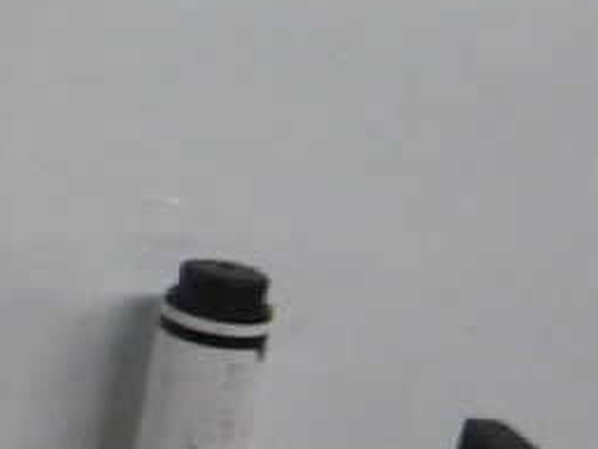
camera-to-spot at pixel column 147, row 273 distance (centimetres)	17.5
camera-to-spot at pixel column 96, row 368 distance (centimetres)	17.6
camera-to-spot at pixel column 529, row 398 distance (centimetres)	20.5
camera-to-spot at pixel column 594, row 143 distance (centimetres)	19.4
